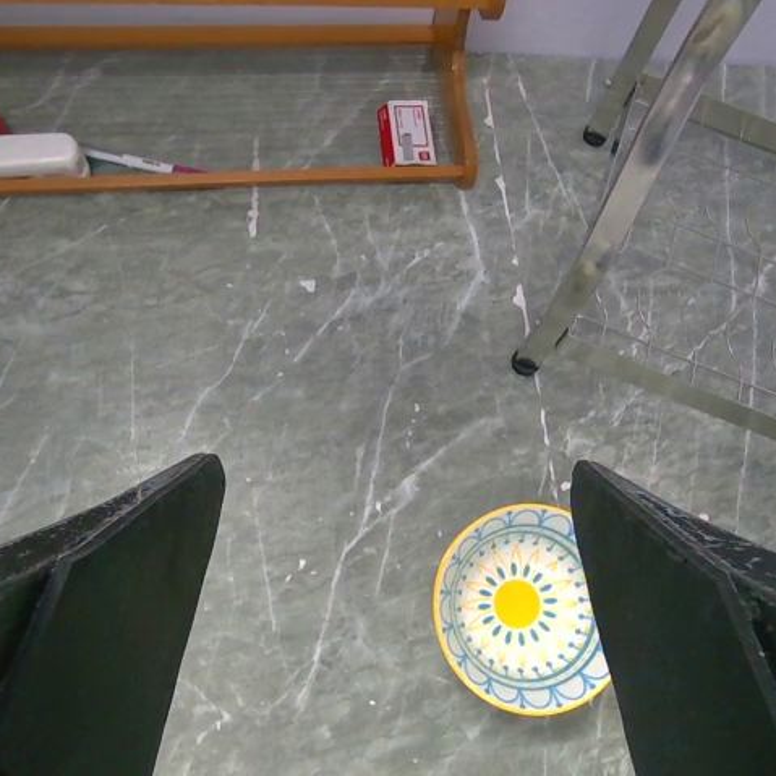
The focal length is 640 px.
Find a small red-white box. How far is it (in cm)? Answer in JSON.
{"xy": [407, 140], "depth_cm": 55.7}
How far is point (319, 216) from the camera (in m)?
0.548
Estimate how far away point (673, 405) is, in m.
0.523
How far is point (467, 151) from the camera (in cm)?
54.4
